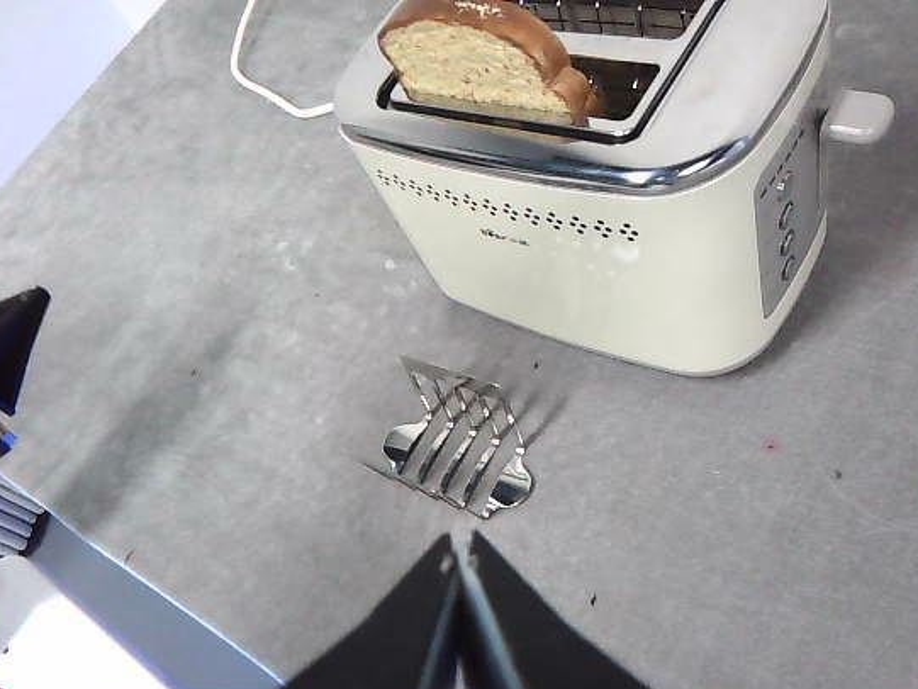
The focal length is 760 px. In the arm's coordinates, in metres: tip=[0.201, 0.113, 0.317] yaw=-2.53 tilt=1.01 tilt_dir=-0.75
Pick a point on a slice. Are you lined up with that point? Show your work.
Slice: pixel (482, 63)
Going straight down, the gripper lands: below the picture
Error right in the picture: about -0.020 m
Error up in the picture: about 0.292 m
Picture right, in the arm's axes = (cos(yaw), sin(yaw)) = (cos(-2.53), sin(-2.53)) = (-0.819, -0.574)
Picture up, in the arm's axes = (-sin(yaw), cos(yaw)) = (0.574, -0.819)
Move = error right * picture right + error up * picture up = -0.020 * (-0.819, -0.574) + 0.292 * (0.574, -0.819) = (0.184, -0.228) m
Goal = tip + move = (0.201, 0.113) + (0.184, -0.228) = (0.385, -0.115) m
Distance to move = sqrt(0.184^2 + (-0.228)^2) = 0.293 m
Lined up (within 0.02 m)? 0.293 >= 0.02, so no
